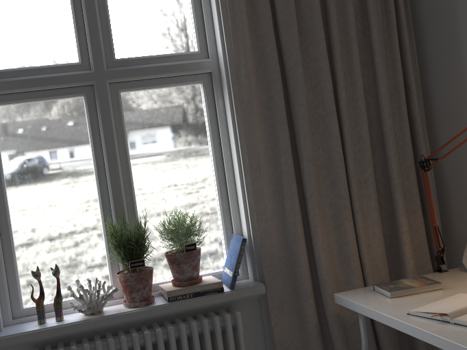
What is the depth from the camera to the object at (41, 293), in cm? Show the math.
Edge pixels: (37, 266), (40, 324)
Actual size parallel to the image plane ≈ 23.3 cm
Size in pixels = √((40 − 37)² + (324 − 266)²) = 58 px
Focal length ≈ 610 px
Distance = focal length × actual size ÷ size in pixels = 610 × 23.3 ÷ 58 = 245.1 cm
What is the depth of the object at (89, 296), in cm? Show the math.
Edge pixels: (67, 289), (117, 289)
Actual size parallel to the image plane ≈ 20.2 cm
Size in pixels = 117 − 67 = 50 px
Distance = focal length × actual size ÷ size in pixels = 610 × 20.2 ÷ 50 = 246.4 cm
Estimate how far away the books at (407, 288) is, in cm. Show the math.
Edge pixels: (378, 293), (440, 282)
Actual size parallel to the image plane ≈ 23.7 cm
Size in pixels = √((440 − 378)² + (293 − 282)²) = 63 px
Distance = focal length × actual size ÷ size in pixels = 610 × 23.7 ÷ 63 = 229.5 cm
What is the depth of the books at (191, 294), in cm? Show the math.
Edge pixels: (166, 300), (224, 289)
Actual size parallel to the image plane ≈ 24.5 cm
Size in pixels = √((224 − 166)² + (300 − 289)²) = 59 px
Distance = focal length × actual size ÷ size in pixels = 610 × 24.5 ÷ 59 = 253.3 cm
